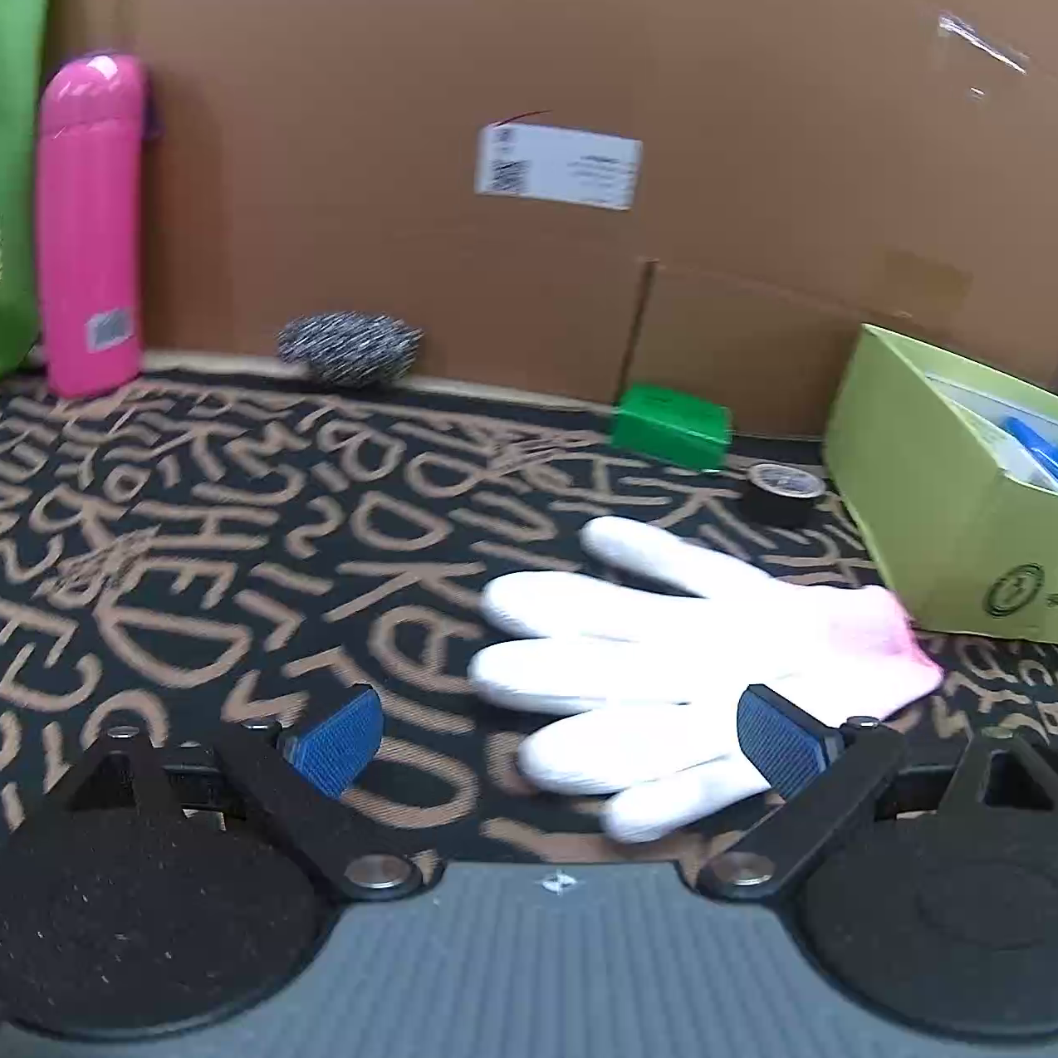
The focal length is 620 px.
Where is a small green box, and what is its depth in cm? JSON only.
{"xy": [669, 424], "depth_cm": 31.2}
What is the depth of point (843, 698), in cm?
19.5
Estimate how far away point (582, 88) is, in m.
0.251
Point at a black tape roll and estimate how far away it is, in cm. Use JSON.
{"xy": [784, 490], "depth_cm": 28.6}
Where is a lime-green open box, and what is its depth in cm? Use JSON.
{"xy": [1006, 510], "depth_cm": 20.3}
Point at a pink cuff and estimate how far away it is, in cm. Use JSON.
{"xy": [879, 630], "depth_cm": 21.5}
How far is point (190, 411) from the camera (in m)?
0.276
